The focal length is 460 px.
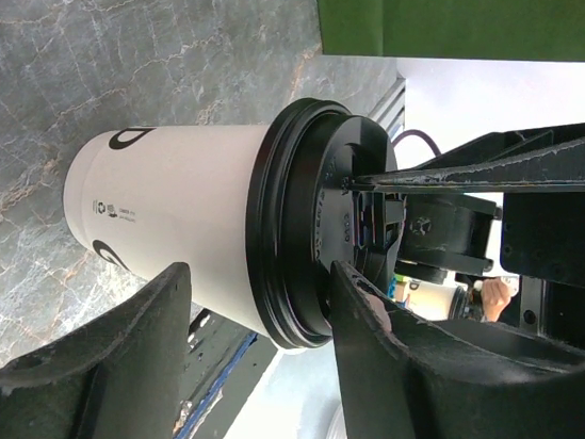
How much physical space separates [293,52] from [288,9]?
0.033 m

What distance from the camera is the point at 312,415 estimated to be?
1.856 ft

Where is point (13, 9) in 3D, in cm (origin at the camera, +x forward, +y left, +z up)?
(15.9, 10.1, 7.7)

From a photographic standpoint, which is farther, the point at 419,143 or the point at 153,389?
the point at 419,143

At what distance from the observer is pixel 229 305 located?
0.152 metres

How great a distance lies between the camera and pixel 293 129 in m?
0.144

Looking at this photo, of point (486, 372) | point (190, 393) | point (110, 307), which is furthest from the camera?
point (190, 393)

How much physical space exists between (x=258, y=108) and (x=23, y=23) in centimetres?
18.0

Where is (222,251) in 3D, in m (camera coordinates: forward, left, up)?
(0.144, 0.022, -0.010)

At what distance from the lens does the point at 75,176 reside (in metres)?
0.189

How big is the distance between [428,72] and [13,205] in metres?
0.623

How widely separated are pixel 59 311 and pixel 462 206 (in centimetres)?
32.9

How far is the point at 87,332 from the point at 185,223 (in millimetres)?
67

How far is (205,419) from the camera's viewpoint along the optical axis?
1.088 feet

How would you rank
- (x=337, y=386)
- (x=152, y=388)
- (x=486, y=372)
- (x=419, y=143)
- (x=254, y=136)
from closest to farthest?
(x=486, y=372), (x=152, y=388), (x=254, y=136), (x=337, y=386), (x=419, y=143)

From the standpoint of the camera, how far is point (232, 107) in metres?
0.299

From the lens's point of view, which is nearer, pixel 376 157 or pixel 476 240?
pixel 376 157

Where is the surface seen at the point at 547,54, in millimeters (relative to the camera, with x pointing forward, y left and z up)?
(333, -179, 116)

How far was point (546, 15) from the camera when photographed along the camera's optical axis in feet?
1.048

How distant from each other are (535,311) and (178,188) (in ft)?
0.514

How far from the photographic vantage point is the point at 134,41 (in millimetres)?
214

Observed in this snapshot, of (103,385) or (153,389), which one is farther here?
(153,389)

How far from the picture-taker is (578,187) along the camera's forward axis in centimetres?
15.1
